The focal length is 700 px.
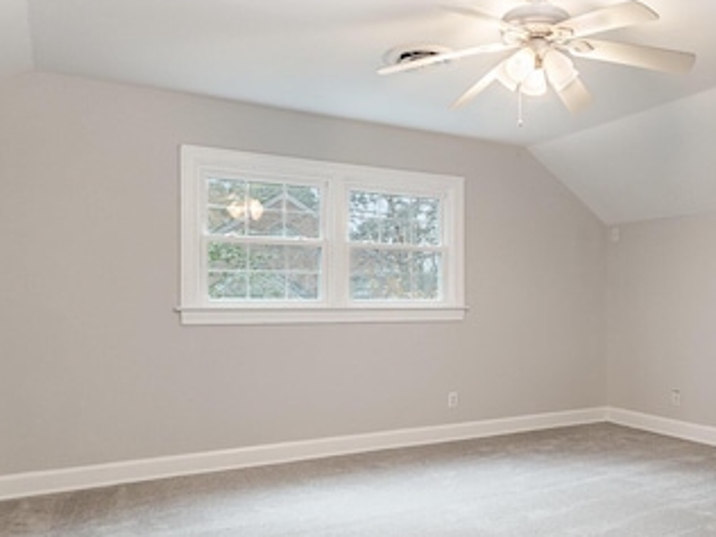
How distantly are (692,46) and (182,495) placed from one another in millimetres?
3822

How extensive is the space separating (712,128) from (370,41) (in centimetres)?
241

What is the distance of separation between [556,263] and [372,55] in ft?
9.74

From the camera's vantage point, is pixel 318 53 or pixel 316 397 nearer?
pixel 318 53

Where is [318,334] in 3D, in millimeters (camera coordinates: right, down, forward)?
(-260, 484, 5286)

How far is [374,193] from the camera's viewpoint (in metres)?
5.55

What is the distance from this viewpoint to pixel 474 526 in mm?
3519

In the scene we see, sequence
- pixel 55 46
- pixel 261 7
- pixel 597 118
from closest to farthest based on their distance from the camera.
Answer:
pixel 261 7 < pixel 55 46 < pixel 597 118

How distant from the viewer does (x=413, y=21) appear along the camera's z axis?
3435mm

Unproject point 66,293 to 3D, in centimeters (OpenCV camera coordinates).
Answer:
(-170, 16, 467)

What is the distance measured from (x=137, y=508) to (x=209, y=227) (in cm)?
186

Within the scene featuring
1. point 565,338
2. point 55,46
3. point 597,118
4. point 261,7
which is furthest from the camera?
point 565,338

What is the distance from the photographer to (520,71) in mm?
3124

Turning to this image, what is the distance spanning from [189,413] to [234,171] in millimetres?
1655

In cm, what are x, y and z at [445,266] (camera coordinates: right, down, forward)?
(73, -2, 579)

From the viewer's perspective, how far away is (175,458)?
15.9 feet

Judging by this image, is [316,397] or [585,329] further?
[585,329]

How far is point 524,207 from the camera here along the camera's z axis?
602 centimetres

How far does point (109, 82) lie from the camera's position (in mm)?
4814

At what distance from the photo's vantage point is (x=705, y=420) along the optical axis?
522 cm

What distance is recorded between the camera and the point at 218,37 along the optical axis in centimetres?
387

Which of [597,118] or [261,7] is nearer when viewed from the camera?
[261,7]

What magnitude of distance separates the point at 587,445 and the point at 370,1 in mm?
3708
